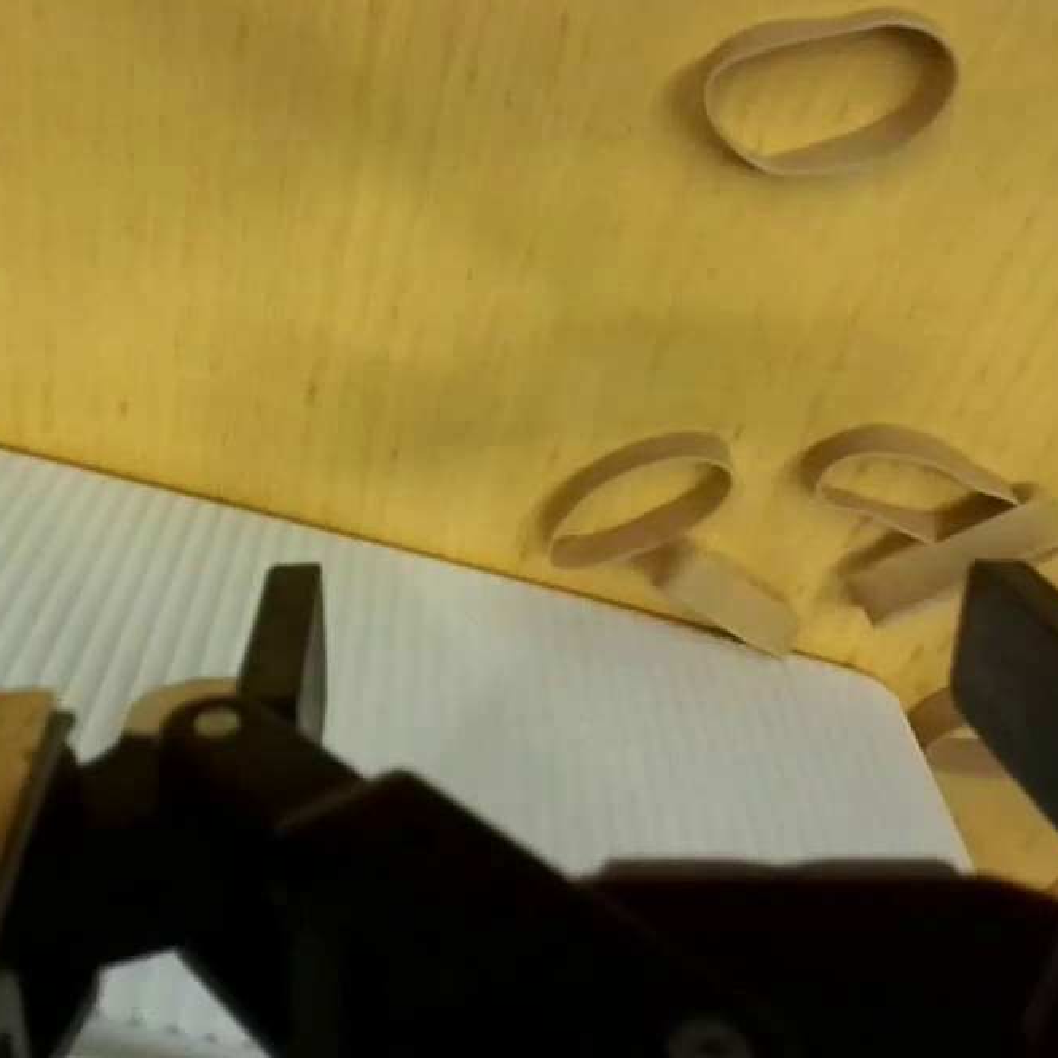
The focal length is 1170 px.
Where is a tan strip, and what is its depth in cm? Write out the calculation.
Position in the image: (846, 152)
Opposite edges: (705, 107), (955, 81)
Size in the image = √((955 − 705)² + (107 − 81)²) = 251 px
True size ≈ 5.1 cm
Distance from the camera = focal length × true size / size in the image = 1170 × 5.1 / 251 = 23.8 cm
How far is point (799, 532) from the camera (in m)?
0.310
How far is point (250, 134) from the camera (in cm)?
25.9
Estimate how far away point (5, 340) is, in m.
0.293
